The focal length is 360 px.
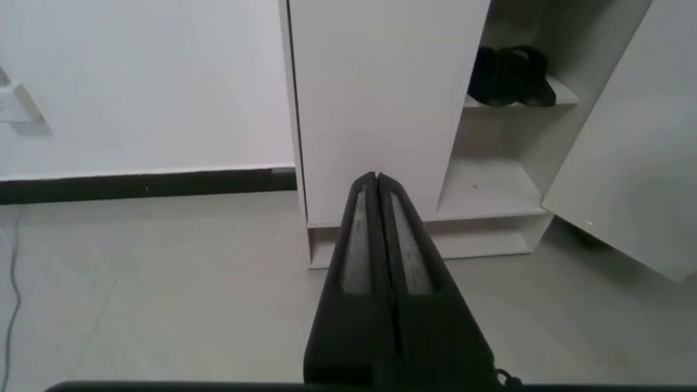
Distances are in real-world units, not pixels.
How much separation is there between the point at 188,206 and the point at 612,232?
886 mm

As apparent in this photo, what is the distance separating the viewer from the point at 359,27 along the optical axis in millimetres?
418

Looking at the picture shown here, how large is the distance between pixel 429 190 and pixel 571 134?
0.885 feet

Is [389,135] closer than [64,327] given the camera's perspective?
Yes

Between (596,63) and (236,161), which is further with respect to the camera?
(236,161)

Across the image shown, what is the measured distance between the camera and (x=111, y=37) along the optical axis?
64.7cm

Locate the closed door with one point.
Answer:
(382, 98)

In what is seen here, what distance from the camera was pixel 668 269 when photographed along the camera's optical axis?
57.1 cm

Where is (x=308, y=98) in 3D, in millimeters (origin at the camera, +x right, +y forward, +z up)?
(-50, 469, 135)

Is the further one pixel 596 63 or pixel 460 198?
pixel 460 198

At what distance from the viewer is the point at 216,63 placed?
2.287ft

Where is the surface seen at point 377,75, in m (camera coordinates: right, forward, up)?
(0.039, 0.463, 0.163)

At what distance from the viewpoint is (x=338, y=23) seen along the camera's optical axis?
41.1cm

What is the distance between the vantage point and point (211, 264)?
0.761m

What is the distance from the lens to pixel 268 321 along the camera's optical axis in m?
0.675

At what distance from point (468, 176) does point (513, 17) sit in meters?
0.321

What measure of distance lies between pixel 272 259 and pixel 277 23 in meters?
0.470

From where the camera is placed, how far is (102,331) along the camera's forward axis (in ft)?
2.150
